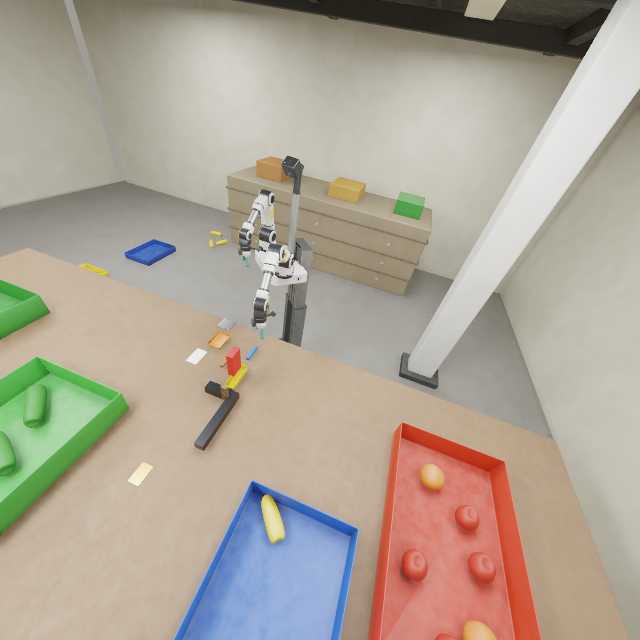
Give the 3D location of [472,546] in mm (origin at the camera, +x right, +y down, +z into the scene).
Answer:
(700, 1040, 1214)

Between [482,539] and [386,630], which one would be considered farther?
[482,539]

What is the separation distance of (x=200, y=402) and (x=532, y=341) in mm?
4032

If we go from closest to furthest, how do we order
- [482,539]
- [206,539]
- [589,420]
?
[206,539] < [482,539] < [589,420]

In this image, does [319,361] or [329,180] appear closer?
[319,361]

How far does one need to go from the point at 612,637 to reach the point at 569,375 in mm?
2319

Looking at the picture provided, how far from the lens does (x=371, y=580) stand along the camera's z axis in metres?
1.08

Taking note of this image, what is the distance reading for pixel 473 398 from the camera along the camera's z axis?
2914 millimetres

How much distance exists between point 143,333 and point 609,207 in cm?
484.7

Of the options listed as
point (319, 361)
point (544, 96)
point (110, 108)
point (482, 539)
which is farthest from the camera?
point (110, 108)

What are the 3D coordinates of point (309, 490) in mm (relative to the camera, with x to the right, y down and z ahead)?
(-51, 828, 1284)

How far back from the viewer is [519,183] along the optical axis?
1.71m

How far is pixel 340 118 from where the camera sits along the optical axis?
4.03m

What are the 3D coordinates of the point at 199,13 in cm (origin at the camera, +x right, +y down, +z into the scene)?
(-174.6, -444.0, 382.9)

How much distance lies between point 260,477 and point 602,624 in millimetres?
1548

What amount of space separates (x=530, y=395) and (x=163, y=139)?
7.31m

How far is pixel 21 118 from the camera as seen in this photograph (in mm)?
4256

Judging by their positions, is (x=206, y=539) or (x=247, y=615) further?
(x=206, y=539)

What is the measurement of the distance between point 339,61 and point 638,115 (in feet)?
11.99

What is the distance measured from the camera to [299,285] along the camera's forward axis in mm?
2034

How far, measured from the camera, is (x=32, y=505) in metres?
1.09

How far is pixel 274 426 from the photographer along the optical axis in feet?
4.90

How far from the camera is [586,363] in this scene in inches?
102.74
